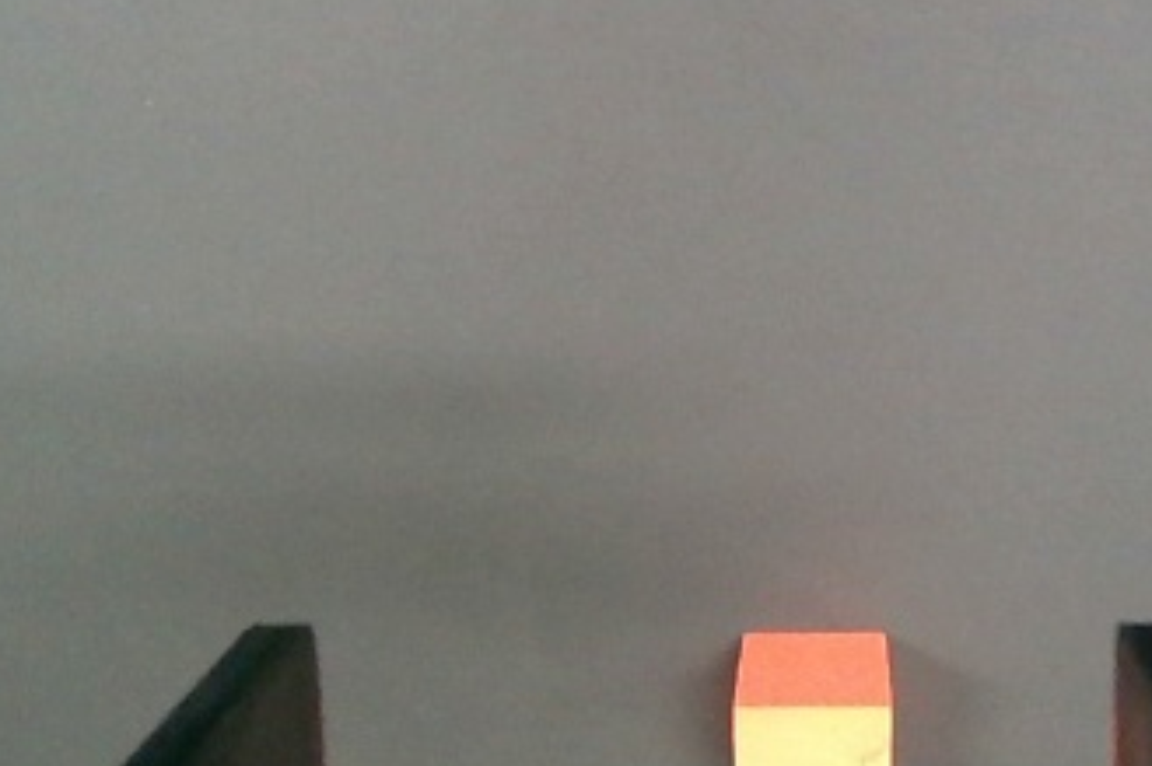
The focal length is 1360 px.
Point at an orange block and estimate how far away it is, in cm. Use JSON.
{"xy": [814, 704], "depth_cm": 51.5}
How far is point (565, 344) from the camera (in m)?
0.559
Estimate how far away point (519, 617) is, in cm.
57.8
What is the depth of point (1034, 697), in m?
0.575
